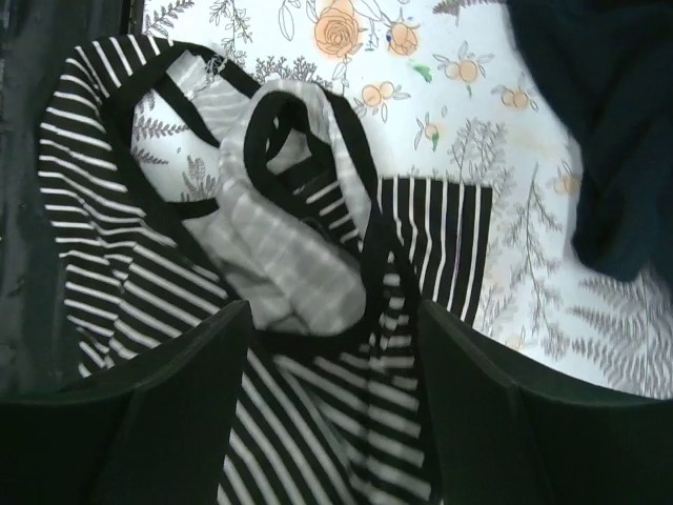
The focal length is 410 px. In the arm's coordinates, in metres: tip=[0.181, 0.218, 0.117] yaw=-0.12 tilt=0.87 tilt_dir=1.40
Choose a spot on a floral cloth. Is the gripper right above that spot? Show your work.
Floral cloth: at (435, 81)
Spot straight below the gripper: (328, 297)
Offset right in the picture ≈ 0.066 m
Offset up in the picture ≈ 0.125 m
Picture right, in the arm's axes = (cos(yaw), sin(yaw)) = (cos(-0.12), sin(-0.12)) = (0.993, -0.120)
Picture up, in the arm's axes = (-sin(yaw), cos(yaw)) = (0.120, 0.993)
Move = offset right × picture right + offset up × picture up = 0.066 × (0.993, -0.120) + 0.125 × (0.120, 0.993) = (0.081, 0.116) m
Goal = tip + move = (0.181, 0.218) + (0.081, 0.116) = (0.262, 0.334) m
Length of the move = √(0.081² + 0.116²) = 0.141 m
Lined up (within 0.02 m)? 0.141 ≥ 0.02, so no
